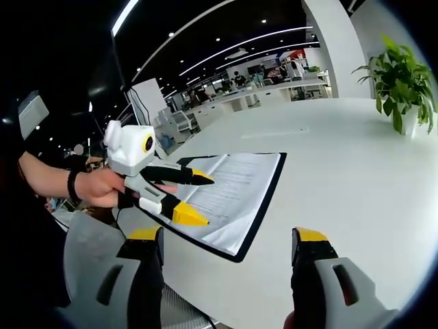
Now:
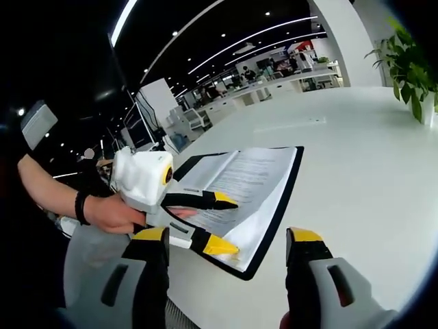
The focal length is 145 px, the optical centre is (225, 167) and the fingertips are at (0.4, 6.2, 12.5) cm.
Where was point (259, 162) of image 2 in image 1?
[246, 164]
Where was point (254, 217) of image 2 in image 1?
[242, 212]
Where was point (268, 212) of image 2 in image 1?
[253, 209]
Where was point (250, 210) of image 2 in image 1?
[238, 206]
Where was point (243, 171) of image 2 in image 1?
[232, 172]
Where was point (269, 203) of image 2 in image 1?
[254, 201]
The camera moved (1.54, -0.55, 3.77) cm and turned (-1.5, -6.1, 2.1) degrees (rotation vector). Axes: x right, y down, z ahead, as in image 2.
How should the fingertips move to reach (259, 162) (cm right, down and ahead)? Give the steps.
Match in image 1: (246, 164)
Lens distortion: small
With the camera's turn undone = (246, 164) rotated by (1.5, 6.1, -2.1) degrees = (262, 159)
Shift in x = 262 − 259 = 3 px, too small to triangulate
Depth ≈ 34.6 cm
Right of the camera ≈ 8.3 cm
Down from the camera ≈ -1.3 cm
Offset = (right, down, depth) − fingertips = (8.3, -1.3, 34.6) − (0.4, 6.2, 12.5) = (7.9, -7.5, 22.1) cm
Between the fingers? no
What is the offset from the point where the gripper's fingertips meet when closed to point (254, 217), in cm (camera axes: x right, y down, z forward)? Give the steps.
Match in image 1: (242, 212)
Lens distortion: small
With the camera's turn undone = (242, 212) rotated by (1.5, 6.1, -2.1) degrees = (259, 208)
Shift in y = 208 − 217 = -9 px, too small to triangulate
Depth ≈ 21.6 cm
Right of the camera ≈ 4.7 cm
Down from the camera ≈ 7.9 cm
Offset = (right, down, depth) − fingertips = (4.7, 7.9, 21.6) − (0.4, 6.2, 12.5) = (4.3, 1.7, 9.1) cm
Between the fingers? no
